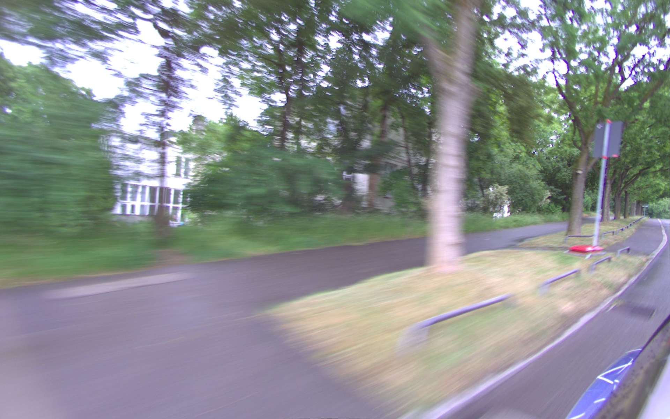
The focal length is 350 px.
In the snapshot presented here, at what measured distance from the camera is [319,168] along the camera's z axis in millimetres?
8979

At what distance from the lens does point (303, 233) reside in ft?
31.0

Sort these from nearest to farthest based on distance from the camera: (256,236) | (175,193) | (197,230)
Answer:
(197,230), (256,236), (175,193)

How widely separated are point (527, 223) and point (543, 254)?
1688 cm

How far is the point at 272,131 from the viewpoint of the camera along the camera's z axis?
1719 centimetres

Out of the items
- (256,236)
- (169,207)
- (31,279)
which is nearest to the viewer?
(31,279)

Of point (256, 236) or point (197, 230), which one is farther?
point (256, 236)

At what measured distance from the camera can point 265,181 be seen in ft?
31.3

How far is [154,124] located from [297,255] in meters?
6.30

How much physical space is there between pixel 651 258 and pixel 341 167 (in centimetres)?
918

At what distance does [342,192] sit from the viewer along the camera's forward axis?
31.7 feet

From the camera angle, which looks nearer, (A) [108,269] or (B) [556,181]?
(A) [108,269]

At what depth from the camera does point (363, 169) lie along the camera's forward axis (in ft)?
38.7

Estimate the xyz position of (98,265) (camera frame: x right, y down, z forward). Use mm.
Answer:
(-3821, 956, 5710)

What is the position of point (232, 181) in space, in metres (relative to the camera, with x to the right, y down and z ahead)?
(-2.71, -0.65, 9.57)

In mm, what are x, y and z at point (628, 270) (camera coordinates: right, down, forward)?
(6505, 1362, 7559)

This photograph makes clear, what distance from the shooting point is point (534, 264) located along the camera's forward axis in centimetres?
701

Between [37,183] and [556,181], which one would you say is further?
[556,181]

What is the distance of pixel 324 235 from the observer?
31.6 feet

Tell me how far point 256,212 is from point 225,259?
3755 millimetres

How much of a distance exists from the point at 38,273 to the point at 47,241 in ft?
2.69

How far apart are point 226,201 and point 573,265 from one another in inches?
366

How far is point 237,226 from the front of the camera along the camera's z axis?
9302mm
